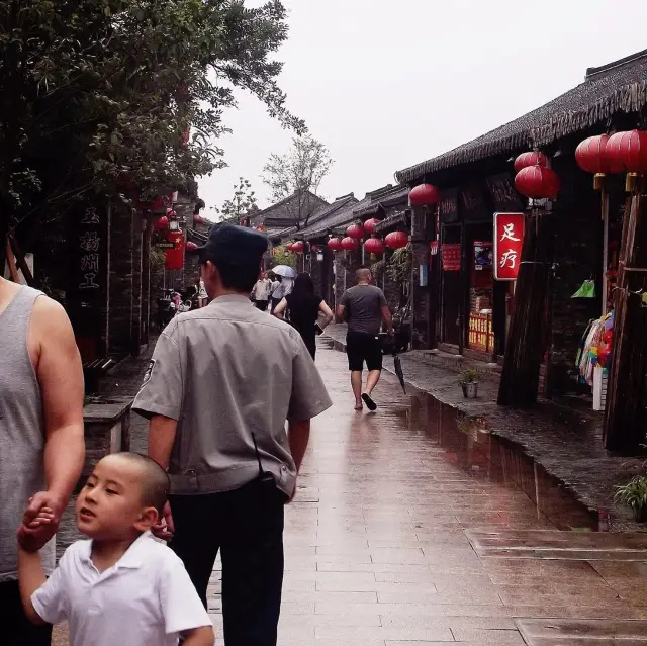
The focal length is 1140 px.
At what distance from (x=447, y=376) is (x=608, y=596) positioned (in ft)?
41.9

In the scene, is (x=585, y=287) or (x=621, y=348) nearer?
(x=621, y=348)

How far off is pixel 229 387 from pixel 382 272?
82.6ft

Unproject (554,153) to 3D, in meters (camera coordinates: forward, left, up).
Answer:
(13.20, -2.67, 1.96)

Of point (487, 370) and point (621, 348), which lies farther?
point (487, 370)

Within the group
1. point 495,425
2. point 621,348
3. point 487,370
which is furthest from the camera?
point 487,370

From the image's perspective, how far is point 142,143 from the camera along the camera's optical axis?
1004 centimetres

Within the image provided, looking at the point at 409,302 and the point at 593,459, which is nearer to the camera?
the point at 593,459

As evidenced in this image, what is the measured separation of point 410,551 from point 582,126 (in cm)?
573

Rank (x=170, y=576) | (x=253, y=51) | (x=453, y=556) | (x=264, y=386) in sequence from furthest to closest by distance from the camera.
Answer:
(x=253, y=51) → (x=453, y=556) → (x=264, y=386) → (x=170, y=576)

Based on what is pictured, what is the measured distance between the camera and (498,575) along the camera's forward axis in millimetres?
5930

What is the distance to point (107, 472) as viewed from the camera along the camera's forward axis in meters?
2.76

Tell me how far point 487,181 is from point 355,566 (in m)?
12.6

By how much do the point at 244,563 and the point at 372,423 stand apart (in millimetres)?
8911

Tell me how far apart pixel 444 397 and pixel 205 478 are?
37.8 ft

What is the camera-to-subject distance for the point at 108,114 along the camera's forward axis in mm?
9016

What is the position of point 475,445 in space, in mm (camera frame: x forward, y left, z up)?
(10992, -1464, -1177)

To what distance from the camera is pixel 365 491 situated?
27.9 feet

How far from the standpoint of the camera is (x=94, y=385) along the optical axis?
10.9 metres

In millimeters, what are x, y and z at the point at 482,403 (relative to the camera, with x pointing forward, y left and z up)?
(14047, -1958, -994)

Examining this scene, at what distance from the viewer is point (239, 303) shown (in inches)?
150

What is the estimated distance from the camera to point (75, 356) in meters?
3.04

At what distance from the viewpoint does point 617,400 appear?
9648 mm
